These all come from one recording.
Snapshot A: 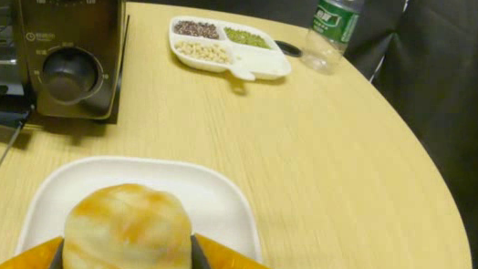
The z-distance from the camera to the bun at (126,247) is 11.0 cm.
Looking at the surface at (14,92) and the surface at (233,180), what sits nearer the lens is the surface at (14,92).
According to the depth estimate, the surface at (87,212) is 11.7 cm from the camera.
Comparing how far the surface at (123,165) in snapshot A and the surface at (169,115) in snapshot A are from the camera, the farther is the surface at (169,115) in snapshot A.
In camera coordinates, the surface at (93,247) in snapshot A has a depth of 10.6 cm.
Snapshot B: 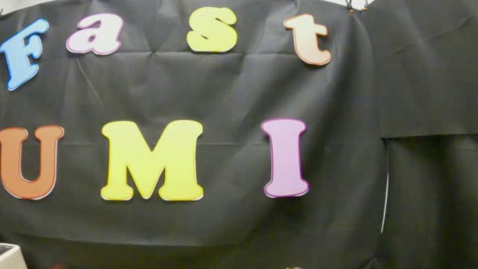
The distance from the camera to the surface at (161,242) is 75.6 cm.
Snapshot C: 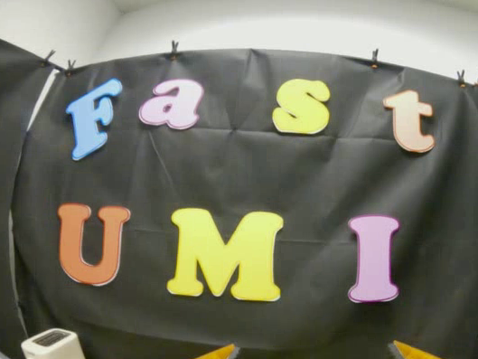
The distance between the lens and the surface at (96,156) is 100.9 cm.
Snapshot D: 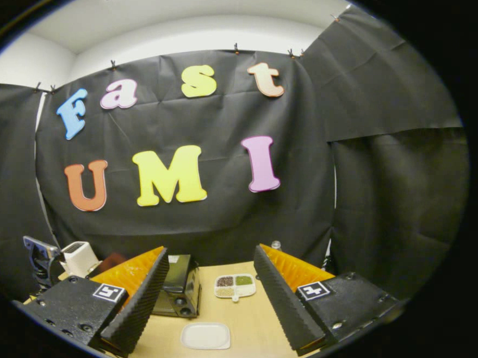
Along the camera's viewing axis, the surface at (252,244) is 85.7 cm out.
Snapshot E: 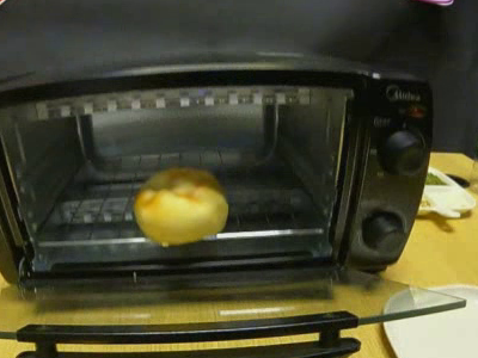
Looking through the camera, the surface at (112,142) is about 41.6 cm away.
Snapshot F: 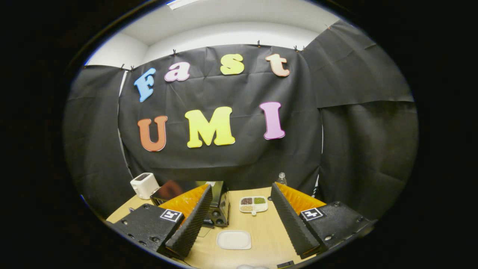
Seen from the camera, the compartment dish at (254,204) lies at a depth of 58.7 cm.
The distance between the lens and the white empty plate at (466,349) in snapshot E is 22.0 cm.
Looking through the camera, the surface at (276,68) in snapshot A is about 38.4 cm away.
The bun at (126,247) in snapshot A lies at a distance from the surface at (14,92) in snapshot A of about 16.2 cm.
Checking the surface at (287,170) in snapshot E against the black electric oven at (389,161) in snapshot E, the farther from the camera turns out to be the surface at (287,170) in snapshot E.
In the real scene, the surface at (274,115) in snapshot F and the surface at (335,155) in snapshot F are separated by 60.0 cm, point to point.
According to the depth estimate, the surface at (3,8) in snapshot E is 48.8 cm from the camera.
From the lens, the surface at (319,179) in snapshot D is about 91.2 cm away.
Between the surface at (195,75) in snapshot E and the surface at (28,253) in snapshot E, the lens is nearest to the surface at (195,75) in snapshot E.
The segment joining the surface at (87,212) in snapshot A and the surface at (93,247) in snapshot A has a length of 2.0 cm.
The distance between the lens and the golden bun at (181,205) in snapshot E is 24.3 cm.
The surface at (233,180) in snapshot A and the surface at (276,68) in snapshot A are 21.1 cm apart.
